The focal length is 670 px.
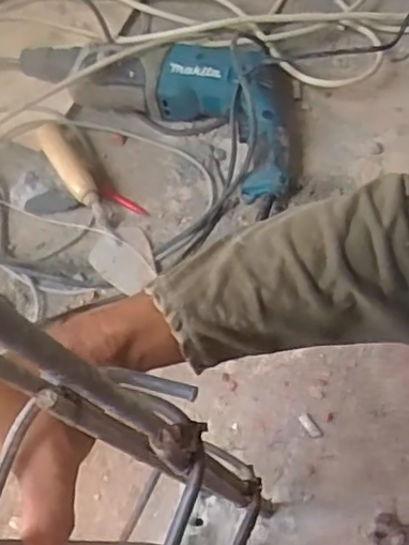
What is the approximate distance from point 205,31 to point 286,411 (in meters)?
0.504

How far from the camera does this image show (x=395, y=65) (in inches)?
36.29

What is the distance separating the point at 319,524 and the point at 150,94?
55.5 cm

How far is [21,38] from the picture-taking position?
0.946 m

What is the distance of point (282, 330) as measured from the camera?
0.404 m

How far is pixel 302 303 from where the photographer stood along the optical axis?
1.297ft

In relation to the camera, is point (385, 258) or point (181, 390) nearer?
point (181, 390)

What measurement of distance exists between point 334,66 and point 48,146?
0.399 m

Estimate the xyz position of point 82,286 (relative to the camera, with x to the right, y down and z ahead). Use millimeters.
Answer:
(-147, 17, 825)

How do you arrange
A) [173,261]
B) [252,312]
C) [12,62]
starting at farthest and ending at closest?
[12,62] > [173,261] > [252,312]

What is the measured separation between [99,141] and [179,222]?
163 mm

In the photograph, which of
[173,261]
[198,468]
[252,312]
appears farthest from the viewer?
[173,261]

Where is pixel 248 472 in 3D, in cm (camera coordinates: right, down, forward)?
(3.5, 15.5, 51.4)

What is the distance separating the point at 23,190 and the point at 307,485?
1.596ft

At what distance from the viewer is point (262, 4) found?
0.976m

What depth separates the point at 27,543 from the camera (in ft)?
0.993

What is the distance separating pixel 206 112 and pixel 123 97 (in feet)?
0.351

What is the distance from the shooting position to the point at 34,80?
3.006 feet

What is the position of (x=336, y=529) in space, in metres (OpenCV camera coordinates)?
(0.138, 0.269, 0.688)

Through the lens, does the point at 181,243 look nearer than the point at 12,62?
Yes

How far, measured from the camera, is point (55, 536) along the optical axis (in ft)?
1.013

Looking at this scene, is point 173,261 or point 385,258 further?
point 173,261

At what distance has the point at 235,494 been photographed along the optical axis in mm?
497
